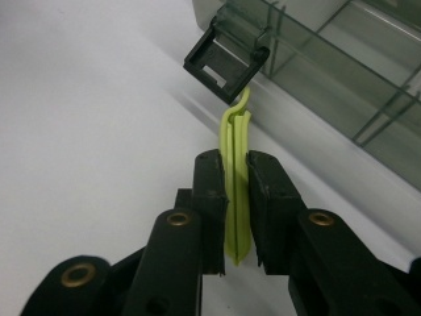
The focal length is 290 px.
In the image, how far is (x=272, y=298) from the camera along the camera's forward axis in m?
0.103

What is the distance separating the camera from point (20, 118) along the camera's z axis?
0.139 metres

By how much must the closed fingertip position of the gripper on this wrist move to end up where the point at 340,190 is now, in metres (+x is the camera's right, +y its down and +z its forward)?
(0.043, 0.006, 0.001)

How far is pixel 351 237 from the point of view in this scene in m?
0.062

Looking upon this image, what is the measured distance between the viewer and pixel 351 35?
134 millimetres

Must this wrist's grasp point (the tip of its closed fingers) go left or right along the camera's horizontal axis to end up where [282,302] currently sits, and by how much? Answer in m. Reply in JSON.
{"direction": "right", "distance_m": 0.017}

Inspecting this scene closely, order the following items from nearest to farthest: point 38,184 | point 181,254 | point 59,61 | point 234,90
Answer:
point 181,254 < point 234,90 < point 38,184 < point 59,61

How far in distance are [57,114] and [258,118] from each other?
3.79 inches

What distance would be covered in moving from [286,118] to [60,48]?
4.83 inches

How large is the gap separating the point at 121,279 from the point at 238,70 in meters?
0.078

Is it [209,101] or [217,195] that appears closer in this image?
[217,195]

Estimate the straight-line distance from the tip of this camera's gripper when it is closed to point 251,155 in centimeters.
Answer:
2.4

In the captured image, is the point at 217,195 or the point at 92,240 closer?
the point at 217,195

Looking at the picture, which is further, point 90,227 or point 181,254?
point 90,227

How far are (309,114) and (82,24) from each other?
129 mm

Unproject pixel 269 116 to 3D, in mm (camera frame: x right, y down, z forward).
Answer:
(26, -18, 126)

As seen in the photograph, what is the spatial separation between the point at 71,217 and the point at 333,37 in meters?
0.143

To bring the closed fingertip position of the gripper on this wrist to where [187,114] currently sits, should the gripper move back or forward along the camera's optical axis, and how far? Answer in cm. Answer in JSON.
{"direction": "forward", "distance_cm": 1.8}

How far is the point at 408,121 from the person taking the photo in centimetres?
8.5

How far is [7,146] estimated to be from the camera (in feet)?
0.443

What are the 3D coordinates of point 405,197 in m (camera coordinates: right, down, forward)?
(0.075, 0.015, 0.110)

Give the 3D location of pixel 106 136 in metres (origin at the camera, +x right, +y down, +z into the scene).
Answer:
(-0.048, -0.010, 0.131)

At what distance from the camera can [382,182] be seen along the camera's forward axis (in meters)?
0.112

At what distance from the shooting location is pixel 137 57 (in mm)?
144

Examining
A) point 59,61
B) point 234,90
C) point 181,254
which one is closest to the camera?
point 181,254

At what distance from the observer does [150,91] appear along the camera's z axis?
13.7cm
